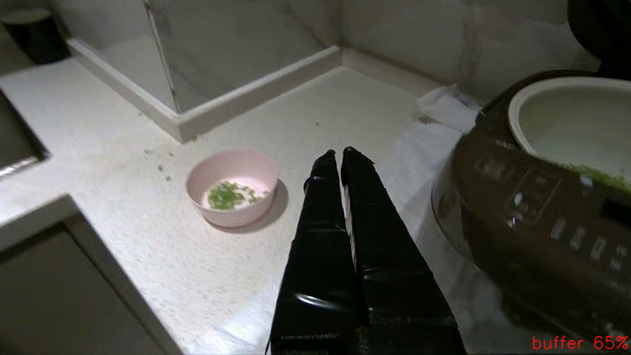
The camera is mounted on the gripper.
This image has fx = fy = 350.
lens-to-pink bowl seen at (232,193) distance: 48.1cm
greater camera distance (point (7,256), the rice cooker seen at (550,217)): point (7,256)
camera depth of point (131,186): 49.7cm
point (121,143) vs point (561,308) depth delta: 37.6cm
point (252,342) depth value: 33.3cm
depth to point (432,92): 58.9cm
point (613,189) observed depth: 21.2cm
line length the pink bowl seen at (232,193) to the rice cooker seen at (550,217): 37.7cm
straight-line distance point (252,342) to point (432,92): 47.7cm
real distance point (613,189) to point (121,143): 62.4cm
